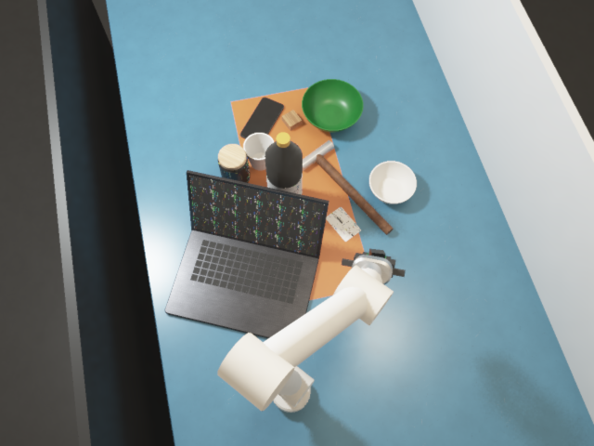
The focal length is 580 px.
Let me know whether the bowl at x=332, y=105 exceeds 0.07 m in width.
Yes
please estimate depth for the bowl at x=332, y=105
Roughly 1.67 m
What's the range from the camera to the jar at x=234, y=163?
Roughly 1.47 m
